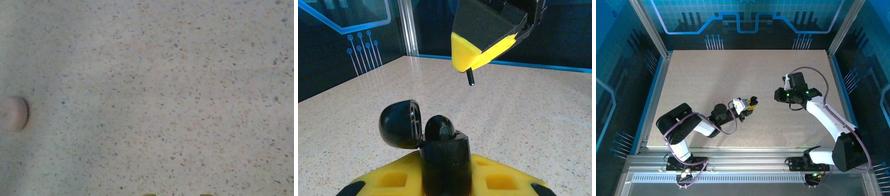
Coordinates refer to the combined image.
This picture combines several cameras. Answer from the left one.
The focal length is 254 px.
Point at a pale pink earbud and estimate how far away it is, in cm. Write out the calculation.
Location: (14, 113)
Endpoints: (13, 96), (13, 131)
Size in the image = 131 − 96 = 35 px
Physical size ≈ 4.8 cm
Depth = focal length × physical size / size in the image = 254 × 4.8 / 35 = 34.8 cm
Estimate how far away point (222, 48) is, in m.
0.24
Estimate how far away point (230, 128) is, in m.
0.23
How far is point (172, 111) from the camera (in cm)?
25.4
